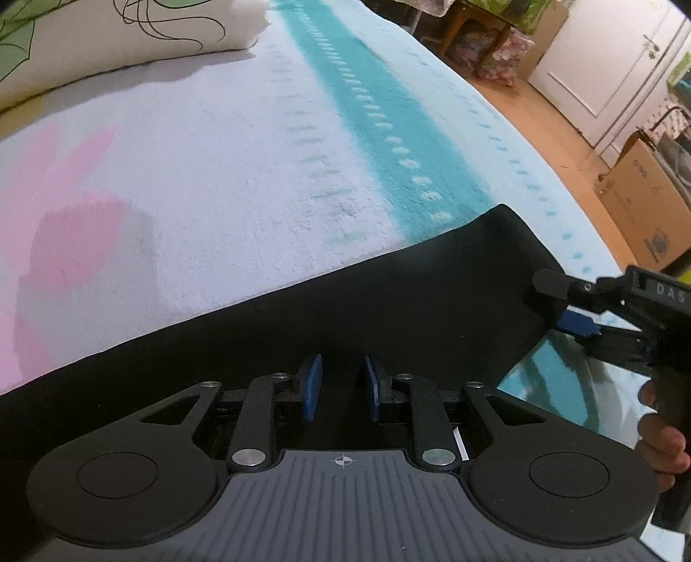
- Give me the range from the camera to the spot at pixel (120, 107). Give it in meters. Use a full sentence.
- The camera is separated from the spot at pixel (120, 107) by 0.215 m.
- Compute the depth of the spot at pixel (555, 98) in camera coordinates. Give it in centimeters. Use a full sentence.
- In camera coordinates, the spot at pixel (555, 98) has a depth of 141.7 cm.
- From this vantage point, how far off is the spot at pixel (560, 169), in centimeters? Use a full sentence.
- Measured from the camera, the spot at pixel (560, 169) is 114.8 cm away.
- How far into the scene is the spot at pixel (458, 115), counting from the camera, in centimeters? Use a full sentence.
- The camera sees the spot at pixel (458, 115) at a depth of 32.9 cm.
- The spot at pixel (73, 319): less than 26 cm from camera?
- Yes.
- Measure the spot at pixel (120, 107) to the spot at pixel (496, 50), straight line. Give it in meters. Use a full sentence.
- Measured point to point, the spot at pixel (120, 107) and the spot at pixel (496, 50) are 1.463 m apart.
